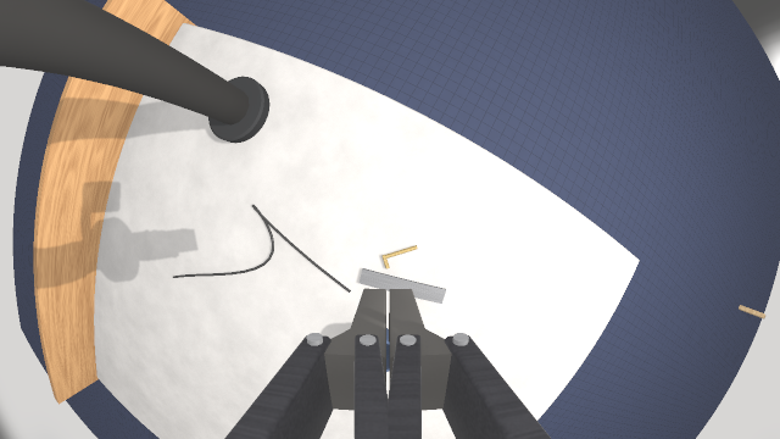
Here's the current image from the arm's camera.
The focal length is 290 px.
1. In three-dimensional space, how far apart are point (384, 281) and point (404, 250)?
Roughly 44 mm.
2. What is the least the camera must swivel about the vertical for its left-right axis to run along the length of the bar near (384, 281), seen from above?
Roughly 14°.
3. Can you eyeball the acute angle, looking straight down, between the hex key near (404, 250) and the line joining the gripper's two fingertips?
Roughly 18°.
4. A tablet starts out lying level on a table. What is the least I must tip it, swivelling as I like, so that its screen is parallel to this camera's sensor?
Roughly 4°.
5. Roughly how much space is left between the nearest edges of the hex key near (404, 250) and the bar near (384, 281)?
Roughly 7 mm.
